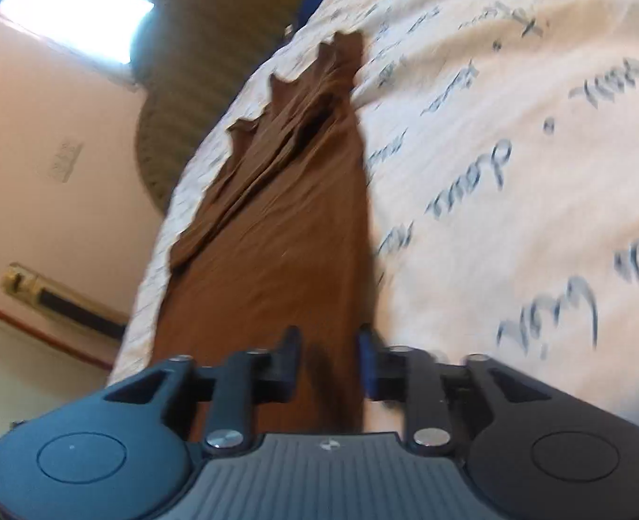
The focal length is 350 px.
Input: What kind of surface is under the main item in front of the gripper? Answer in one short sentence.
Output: It is lying on a pale fabric sheet with blue handwriting-style print.
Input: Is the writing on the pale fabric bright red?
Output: No, the writing is blue.
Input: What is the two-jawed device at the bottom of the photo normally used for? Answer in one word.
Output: Gripping
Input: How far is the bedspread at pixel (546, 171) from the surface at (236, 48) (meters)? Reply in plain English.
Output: A straight line from the bedspread at pixel (546, 171) to the surface at (236, 48) would be 1.401 m long.
